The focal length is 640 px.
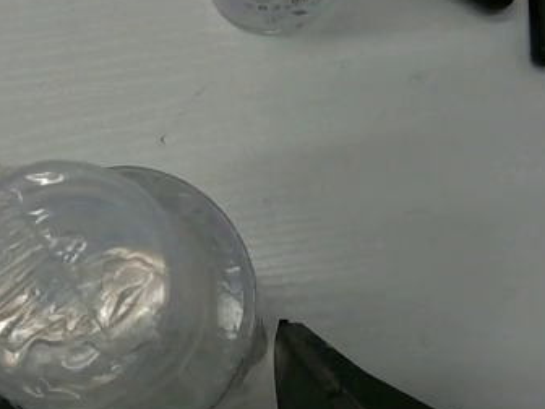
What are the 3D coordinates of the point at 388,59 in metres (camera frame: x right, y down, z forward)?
(0.032, -0.041, 0.194)

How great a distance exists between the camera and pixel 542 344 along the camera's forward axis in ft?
0.565

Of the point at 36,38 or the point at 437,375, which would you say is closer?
the point at 437,375

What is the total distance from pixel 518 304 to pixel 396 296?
0.030 meters

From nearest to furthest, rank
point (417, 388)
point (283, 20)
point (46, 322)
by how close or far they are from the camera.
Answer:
point (46, 322)
point (417, 388)
point (283, 20)

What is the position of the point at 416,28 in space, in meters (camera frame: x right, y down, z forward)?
(0.040, -0.050, 0.196)

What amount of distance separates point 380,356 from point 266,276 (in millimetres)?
37

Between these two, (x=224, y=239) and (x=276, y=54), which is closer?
(x=224, y=239)

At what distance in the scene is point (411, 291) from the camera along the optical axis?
0.579 feet

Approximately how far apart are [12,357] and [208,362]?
1.08 inches

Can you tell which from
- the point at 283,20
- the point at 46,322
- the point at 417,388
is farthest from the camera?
the point at 283,20

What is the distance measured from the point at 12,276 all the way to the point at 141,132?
11.8 centimetres

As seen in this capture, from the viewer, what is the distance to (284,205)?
0.603 ft

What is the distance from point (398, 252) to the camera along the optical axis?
0.179m

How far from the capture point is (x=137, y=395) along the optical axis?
0.078m

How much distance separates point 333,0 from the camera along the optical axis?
19.9 centimetres

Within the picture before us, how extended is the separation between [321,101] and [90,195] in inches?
4.68

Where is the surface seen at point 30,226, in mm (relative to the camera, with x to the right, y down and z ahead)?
(-31, 3, 80)

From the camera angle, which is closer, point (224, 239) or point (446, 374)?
point (224, 239)

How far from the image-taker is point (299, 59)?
195mm

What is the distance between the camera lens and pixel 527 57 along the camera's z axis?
192mm

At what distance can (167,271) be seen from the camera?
0.258 ft
